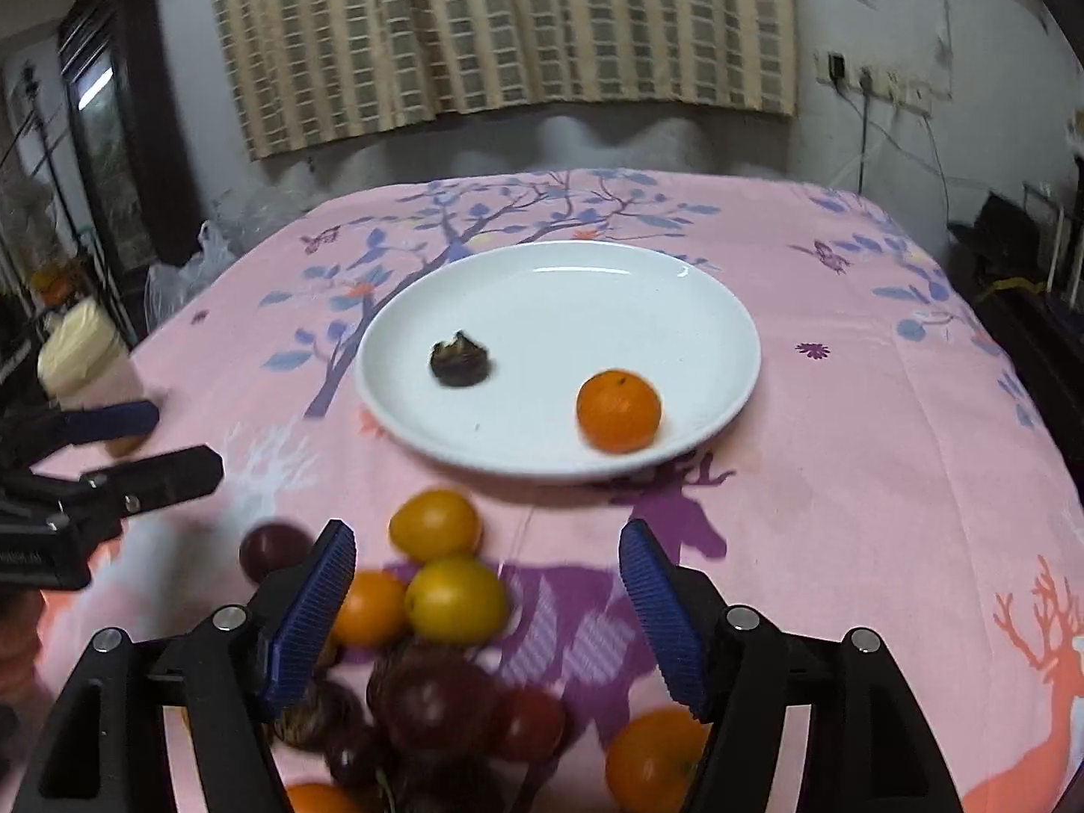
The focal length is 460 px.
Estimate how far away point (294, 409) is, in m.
0.312
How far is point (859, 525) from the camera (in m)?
0.168
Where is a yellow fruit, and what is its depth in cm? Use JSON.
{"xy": [454, 602], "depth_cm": 15.9}
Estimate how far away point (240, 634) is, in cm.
6.6
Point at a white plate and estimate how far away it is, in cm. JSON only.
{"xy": [558, 315], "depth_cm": 33.8}
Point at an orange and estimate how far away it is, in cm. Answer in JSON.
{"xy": [617, 403], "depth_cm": 21.4}
